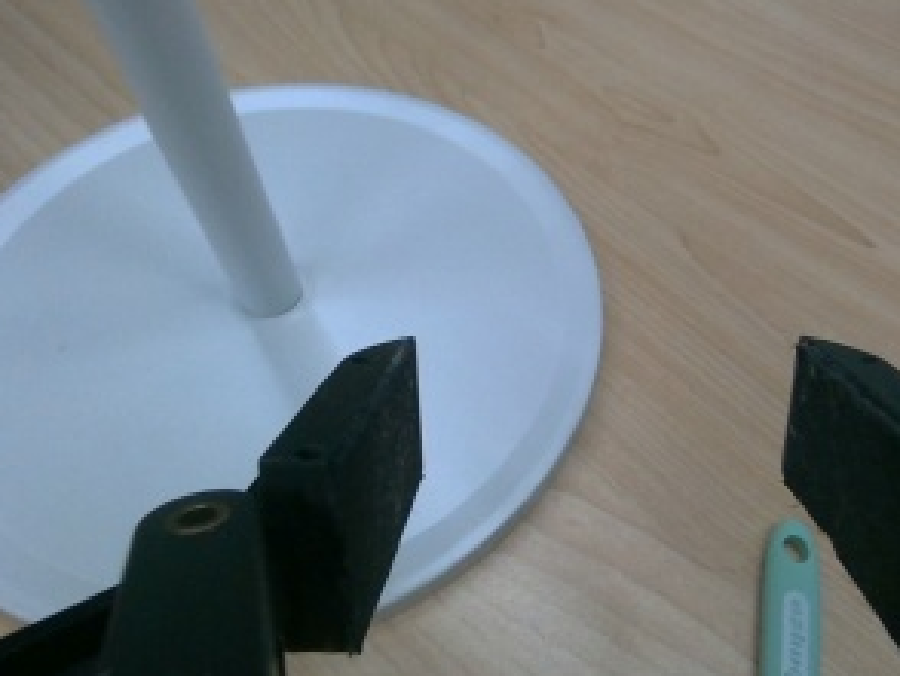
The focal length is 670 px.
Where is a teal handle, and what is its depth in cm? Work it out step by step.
Location: (791, 576)
Edges: (763, 614), (818, 614)
Apparent size = 818 - 763 = 55 px
Actual size ≈ 1.4 cm
Distance from the camera = focal length * actual size / apparent size = 670 * 1.4 / 55 = 17.1 cm
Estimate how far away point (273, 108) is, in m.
0.25
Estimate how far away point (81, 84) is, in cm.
27.1
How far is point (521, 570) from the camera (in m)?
0.18
